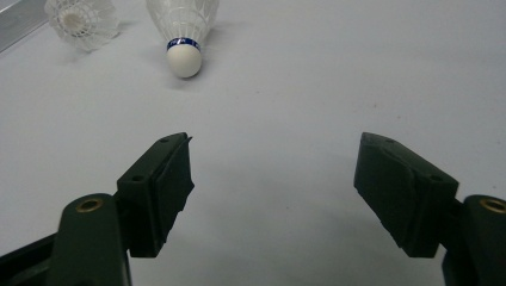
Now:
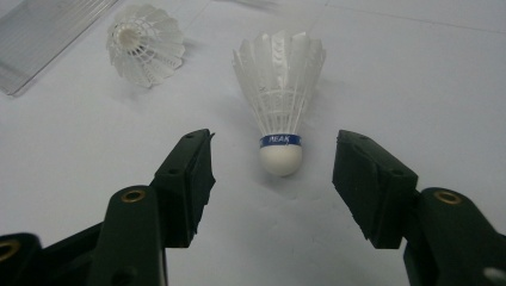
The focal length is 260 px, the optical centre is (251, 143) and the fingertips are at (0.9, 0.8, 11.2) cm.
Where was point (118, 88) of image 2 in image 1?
[62, 57]
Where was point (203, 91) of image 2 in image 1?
[133, 46]
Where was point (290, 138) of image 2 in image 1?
[189, 41]
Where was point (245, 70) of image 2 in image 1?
[154, 4]
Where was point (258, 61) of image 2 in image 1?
out of view
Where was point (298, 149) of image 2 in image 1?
[197, 52]
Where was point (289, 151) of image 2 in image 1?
[189, 50]
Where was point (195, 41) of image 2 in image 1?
[130, 20]
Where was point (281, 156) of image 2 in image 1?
[181, 53]
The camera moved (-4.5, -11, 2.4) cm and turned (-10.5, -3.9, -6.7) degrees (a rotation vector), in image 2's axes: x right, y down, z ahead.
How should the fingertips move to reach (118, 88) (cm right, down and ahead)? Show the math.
In image 1: (62, 57)
Lens distortion: small
With the camera's turn undone = (62, 57) rotated by (10.5, 3.9, 6.7) degrees = (87, -17)
Parallax in y = -17 − 88 = -105 px
Pixels from centre = -17 − 143 = -160 px
Depth = (focal length × move down − pixels from centre × move ahead) ÷ parallax = (260 × (-11) − (-160) × 2.4) ÷ (-105) = (-2860 − (-384)) ÷ (-105) = -2476 ÷ (-105) = 23.6 cm
Right of the camera = (x − centre x) × depth ÷ focal length = (118 − 251) × 23.6 ÷ 260 = -12.1 cm
Down from the camera = (y − centre y) × depth ÷ focal length = (88 − 143) × 23.6 ÷ 260 = -5.0 cm
From the fingertips = (right, down, depth) − fingertips = (-12.1, -5.0, 23.6) − (0.9, 0.8, 11.2) = (-13.0, -5.8, 12.4) cm
Would the fingertips close on that exact spot? no
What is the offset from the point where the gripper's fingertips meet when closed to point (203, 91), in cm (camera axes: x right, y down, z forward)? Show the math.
In image 1: (133, 46)
Lens distortion: small
With the camera's turn undone = (133, 46) rotated by (10.5, 3.9, 6.7) degrees = (159, -23)
Parallax in y = -23 − 91 = -114 px
Pixels from centre = -23 − 143 = -166 px
Depth = (focal length × move down − pixels from centre × move ahead) ÷ parallax = (260 × (-11) − (-166) × 2.4) ÷ (-114) = (-2860 − (-398.4)) ÷ (-114) = -2461.6 ÷ (-114) = 21.6 cm
Right of the camera = (x − centre x) × depth ÷ focal length = (203 − 251) × 21.6 ÷ 260 = -4.0 cm
Down from the camera = (y − centre y) × depth ÷ focal length = (91 − 143) × 21.6 ÷ 260 = -4.3 cm
From the fingertips = (right, down, depth) − fingertips = (-4.0, -4.3, 21.6) − (0.9, 0.8, 11.2) = (-4.9, -5.1, 10.4) cm
Would the fingertips close on that exact spot? no
